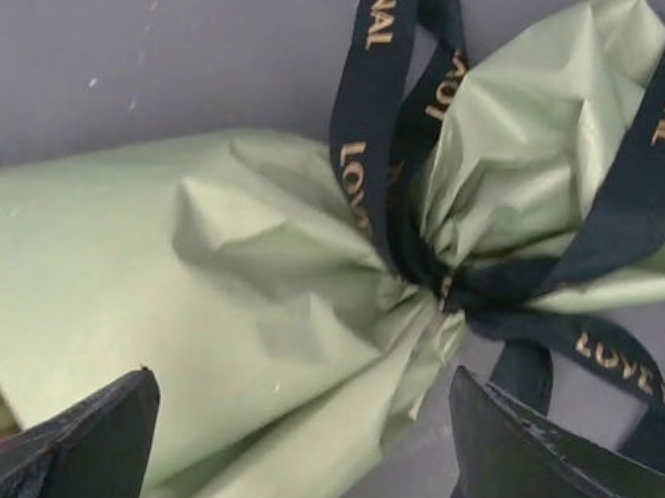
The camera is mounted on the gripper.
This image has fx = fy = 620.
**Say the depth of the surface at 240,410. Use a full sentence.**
The surface at 240,410 lies at roughly 228 mm from the camera.

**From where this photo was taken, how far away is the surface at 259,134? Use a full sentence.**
Seen from the camera, the surface at 259,134 lies at a depth of 240 mm.

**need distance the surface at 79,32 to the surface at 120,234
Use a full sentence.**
As the crow flies, the surface at 79,32 to the surface at 120,234 is 174 mm.

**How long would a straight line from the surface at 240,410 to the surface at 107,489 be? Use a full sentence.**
A string stretched from the surface at 240,410 to the surface at 107,489 would measure 119 mm.

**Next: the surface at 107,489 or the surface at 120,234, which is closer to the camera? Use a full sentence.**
Between the surface at 107,489 and the surface at 120,234, the one more in the foreground is the surface at 107,489.

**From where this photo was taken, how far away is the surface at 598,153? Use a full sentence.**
The camera sees the surface at 598,153 at a depth of 200 mm.

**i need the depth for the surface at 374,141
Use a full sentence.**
In this image, the depth of the surface at 374,141 is roughly 226 mm.

